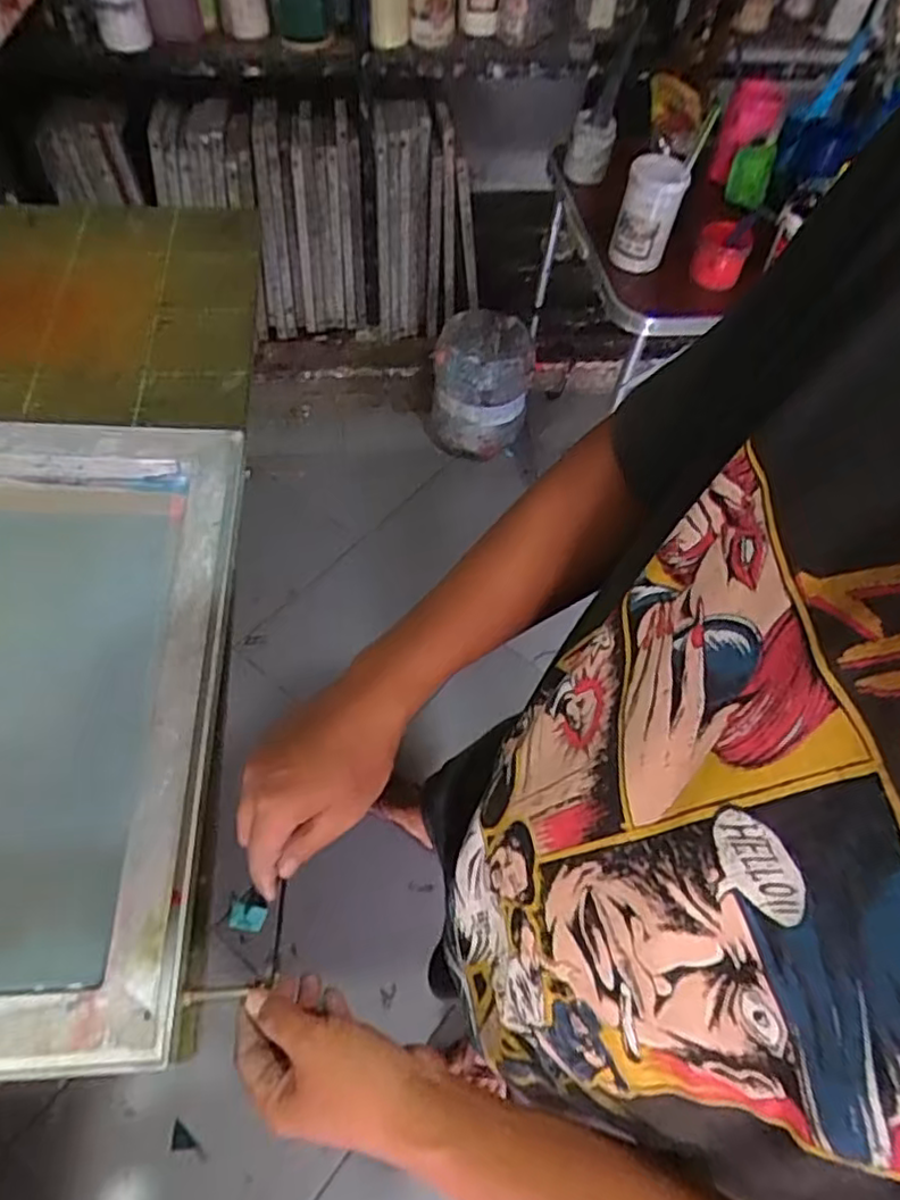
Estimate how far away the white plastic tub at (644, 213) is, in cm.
120.2
